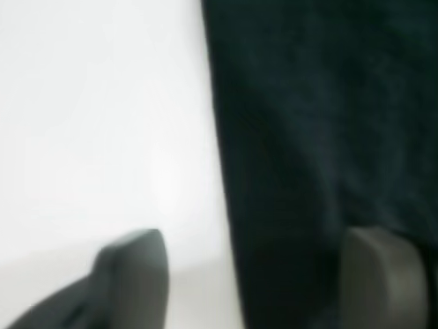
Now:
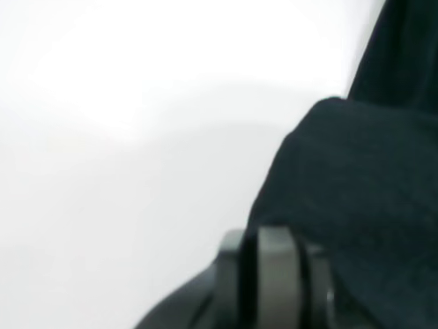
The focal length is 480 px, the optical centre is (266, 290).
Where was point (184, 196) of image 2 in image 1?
out of view
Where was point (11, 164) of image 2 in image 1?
out of view
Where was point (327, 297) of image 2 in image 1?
moved
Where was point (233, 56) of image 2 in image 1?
out of view
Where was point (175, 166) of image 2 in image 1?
out of view
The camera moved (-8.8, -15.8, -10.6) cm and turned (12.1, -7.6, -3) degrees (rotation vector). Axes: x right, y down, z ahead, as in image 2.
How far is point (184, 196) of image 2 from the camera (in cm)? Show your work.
In image 1: out of view, so can't triangulate
Estimated depth ~ 18.0 cm
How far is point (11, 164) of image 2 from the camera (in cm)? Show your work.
In image 1: out of view, so can't triangulate
Estimated depth ~ 18.3 cm
